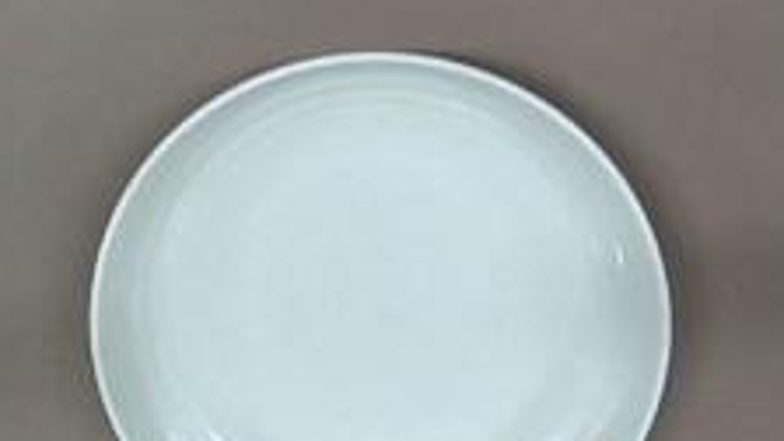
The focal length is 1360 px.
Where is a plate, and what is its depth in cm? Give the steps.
Position in the image: (386, 288)
Opposite edges: (92, 323), (670, 323)
Apparent span = 670 - 92 = 578 px
True span ~ 19.8 cm
Distance = focal length * true span / apparent span = 1360 * 19.8 / 578 = 46.6 cm
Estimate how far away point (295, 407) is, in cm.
49.1
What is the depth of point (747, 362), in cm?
49.2
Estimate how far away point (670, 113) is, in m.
0.469
